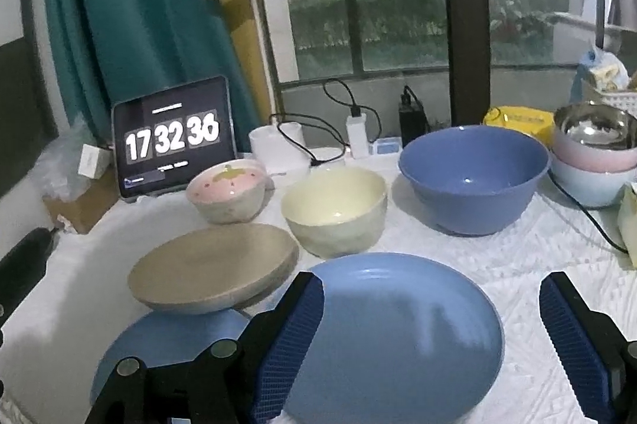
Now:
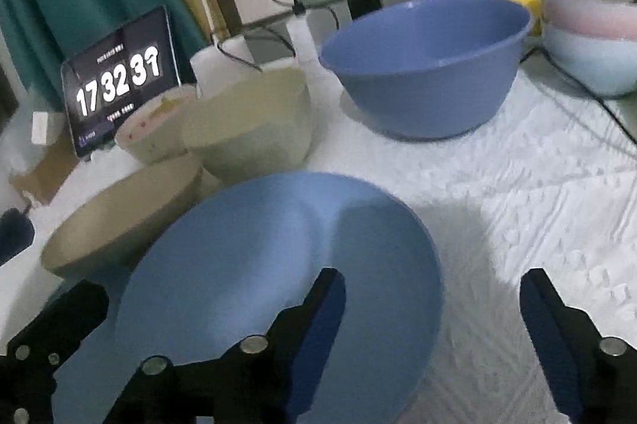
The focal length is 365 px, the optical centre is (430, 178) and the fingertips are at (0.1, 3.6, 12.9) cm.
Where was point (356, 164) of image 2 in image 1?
[420, 249]
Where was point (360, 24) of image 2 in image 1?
[421, 142]
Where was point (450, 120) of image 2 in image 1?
[488, 224]
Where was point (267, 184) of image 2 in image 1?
[366, 259]
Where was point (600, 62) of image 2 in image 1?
[589, 186]
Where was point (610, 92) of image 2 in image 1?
[594, 205]
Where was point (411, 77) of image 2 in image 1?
[470, 197]
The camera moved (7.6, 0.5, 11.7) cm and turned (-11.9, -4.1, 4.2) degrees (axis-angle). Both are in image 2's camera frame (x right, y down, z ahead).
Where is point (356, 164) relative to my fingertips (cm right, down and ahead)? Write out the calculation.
In image 1: (420, 249)
Lens distortion: small
Corrected for the turn = (420, 249) rotated by (11.9, 4.1, -4.2) degrees = (449, 172)
Shift in x = 449 - 356 = 93 px
Pixels from centre = 449 - 430 = 19 px
Depth = (focal length * move right - pixels from centre * move ahead) / shift = (365 * 7.6 - 19 * 11.7) / 93 = (2774 - 222.3) / 93 = 2551.7 / 93 = 27.4 cm
Right of the camera ≈ -5.7 cm
Down from the camera ≈ -1.1 cm
Offset = (right, down, depth) - fingertips = (-5.7, -1.1, 27.4) - (0.1, 3.6, 12.9) = (-5.8, -4.7, 14.5) cm
Between the fingers? no
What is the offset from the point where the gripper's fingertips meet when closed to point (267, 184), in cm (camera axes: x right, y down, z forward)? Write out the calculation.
In image 1: (366, 259)
Lens distortion: too large to triangulate
Depth ≈ 22.7 cm
Right of the camera ≈ -10.9 cm
Down from the camera ≈ 0.4 cm
Offset = (right, down, depth) - fingertips = (-10.9, 0.4, 22.7) - (0.1, 3.6, 12.9) = (-11.0, -3.2, 9.8) cm
Between the fingers? no
